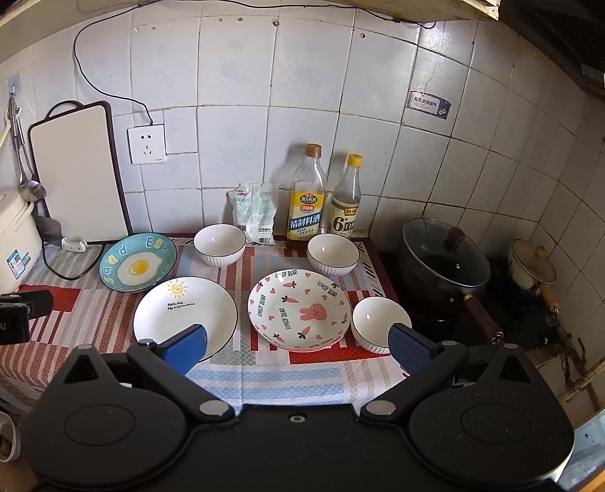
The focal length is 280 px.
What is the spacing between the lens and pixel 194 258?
633 millimetres

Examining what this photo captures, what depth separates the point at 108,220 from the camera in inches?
23.19

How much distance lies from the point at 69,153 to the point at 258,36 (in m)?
0.501

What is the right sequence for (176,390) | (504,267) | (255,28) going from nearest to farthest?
(176,390), (255,28), (504,267)

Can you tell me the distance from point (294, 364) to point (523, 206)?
0.939 m

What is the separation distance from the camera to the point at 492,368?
6.4 cm

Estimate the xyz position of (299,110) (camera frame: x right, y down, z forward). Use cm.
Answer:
(0.7, -31.8, 52.7)

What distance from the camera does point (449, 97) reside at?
1.663 ft

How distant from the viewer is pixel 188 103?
483 millimetres

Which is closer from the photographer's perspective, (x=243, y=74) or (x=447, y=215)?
(x=243, y=74)

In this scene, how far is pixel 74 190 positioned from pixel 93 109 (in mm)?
214

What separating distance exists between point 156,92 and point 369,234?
0.656m

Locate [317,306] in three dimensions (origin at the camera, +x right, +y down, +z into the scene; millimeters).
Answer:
(43, 90, 565)

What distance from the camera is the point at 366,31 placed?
41.0 centimetres

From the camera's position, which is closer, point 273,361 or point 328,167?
point 273,361

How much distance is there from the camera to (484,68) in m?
0.443

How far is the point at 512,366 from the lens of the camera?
0.067 metres

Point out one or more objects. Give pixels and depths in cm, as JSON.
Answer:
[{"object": "small enamel pot", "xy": [531, 265], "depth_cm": 65.4}, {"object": "pink rabbit plate", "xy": [299, 309], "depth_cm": 55.6}, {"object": "teal egg plate", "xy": [138, 261], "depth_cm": 59.2}, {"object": "black lidded pot", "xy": [444, 257], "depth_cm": 60.0}, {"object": "white sun plate", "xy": [185, 312], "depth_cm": 51.2}, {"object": "bottles", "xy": [345, 211], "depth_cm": 63.0}]
